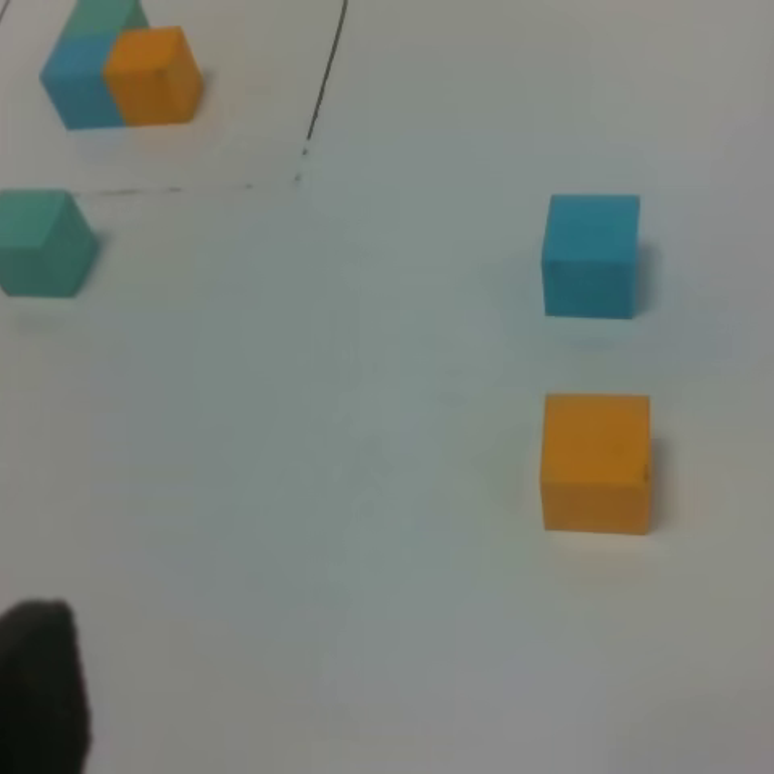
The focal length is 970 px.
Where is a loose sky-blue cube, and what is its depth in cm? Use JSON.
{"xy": [592, 257], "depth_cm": 40.7}
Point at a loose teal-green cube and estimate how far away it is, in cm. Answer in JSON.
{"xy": [34, 242], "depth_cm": 46.4}
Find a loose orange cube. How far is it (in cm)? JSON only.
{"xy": [594, 461], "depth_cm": 35.2}
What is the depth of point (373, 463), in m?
0.405
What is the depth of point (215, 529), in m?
0.398
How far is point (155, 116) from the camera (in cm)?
54.2
